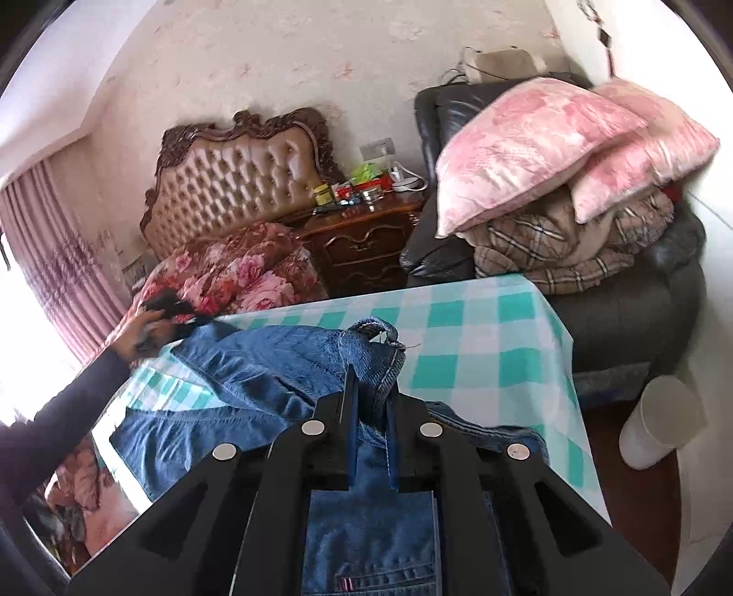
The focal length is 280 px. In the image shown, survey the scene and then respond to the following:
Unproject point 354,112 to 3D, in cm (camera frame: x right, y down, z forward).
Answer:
(-7.5, -98.8, 120.9)

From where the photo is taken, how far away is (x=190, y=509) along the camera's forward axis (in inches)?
1.74

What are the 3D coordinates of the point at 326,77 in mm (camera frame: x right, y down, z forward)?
(-219, -1171, 1094)

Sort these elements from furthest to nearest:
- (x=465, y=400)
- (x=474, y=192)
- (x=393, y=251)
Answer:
(x=393, y=251) > (x=474, y=192) > (x=465, y=400)

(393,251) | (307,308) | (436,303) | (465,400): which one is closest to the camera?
(465,400)

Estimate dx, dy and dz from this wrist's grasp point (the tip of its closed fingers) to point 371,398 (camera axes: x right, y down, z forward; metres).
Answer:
(0.000, -0.001, -0.026)

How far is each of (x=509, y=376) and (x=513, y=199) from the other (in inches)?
15.38

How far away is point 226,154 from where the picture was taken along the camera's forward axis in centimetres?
142.0

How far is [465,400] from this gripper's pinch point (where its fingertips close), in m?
0.232

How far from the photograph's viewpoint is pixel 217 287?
3.674ft

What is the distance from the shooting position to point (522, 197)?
50.4 cm

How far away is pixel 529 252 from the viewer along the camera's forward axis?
0.568m

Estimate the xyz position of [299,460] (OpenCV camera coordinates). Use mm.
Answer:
(-18, 41, 64)

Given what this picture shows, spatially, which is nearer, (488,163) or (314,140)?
(488,163)

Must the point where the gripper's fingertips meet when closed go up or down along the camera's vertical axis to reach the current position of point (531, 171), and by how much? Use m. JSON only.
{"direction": "up", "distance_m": 0.307}

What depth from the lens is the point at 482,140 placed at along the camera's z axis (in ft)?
1.817

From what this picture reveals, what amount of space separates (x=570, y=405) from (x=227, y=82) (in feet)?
6.723

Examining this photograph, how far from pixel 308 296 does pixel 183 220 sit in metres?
1.488

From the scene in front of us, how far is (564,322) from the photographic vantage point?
1.752ft

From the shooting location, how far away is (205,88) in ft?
3.882

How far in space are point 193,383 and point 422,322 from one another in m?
0.547

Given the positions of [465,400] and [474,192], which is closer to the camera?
[465,400]

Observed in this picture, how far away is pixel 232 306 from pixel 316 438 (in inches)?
48.22

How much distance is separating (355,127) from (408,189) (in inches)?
19.41

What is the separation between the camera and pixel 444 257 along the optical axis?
65.2cm

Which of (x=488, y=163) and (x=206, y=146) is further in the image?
(x=206, y=146)

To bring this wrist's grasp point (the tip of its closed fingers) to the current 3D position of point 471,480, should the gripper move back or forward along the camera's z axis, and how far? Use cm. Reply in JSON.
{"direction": "back", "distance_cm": 7.3}
